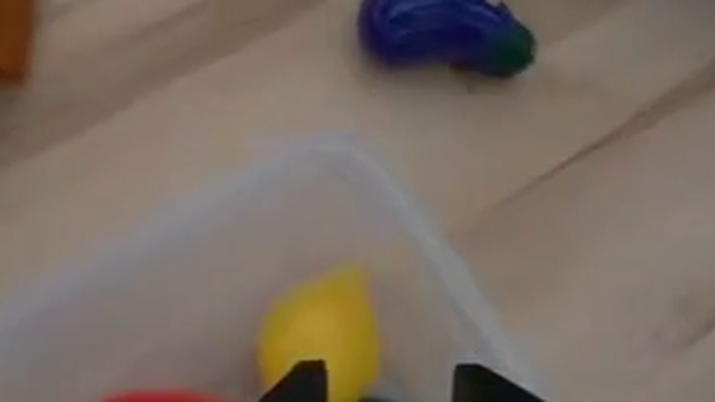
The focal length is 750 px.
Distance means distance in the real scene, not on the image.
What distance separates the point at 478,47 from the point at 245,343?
151mm

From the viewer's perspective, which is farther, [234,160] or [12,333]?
[234,160]

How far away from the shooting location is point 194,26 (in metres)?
0.32

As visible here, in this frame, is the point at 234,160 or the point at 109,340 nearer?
the point at 109,340

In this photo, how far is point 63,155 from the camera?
0.29m

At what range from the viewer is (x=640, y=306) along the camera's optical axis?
0.31 metres

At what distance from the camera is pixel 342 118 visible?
0.32 meters

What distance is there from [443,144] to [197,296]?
0.394ft

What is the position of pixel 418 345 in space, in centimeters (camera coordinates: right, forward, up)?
(2.4, 29.1, -5.7)

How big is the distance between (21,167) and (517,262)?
201mm

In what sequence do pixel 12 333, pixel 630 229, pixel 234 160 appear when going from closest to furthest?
pixel 12 333 → pixel 234 160 → pixel 630 229

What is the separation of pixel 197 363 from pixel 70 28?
0.15 meters

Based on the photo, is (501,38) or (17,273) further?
(501,38)

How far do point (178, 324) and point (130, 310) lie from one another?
0.02 metres

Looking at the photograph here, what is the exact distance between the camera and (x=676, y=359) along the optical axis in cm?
30.8

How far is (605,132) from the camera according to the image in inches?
13.15

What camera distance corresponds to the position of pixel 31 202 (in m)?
0.28

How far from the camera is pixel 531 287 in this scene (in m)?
0.31

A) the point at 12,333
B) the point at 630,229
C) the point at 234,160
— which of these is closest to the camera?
the point at 12,333

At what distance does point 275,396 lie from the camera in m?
0.09

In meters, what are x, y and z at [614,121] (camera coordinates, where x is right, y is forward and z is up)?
(0.112, 0.337, 0.034)

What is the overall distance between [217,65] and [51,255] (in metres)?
0.10

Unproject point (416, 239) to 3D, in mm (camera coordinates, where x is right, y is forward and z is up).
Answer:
(23, 304, -16)
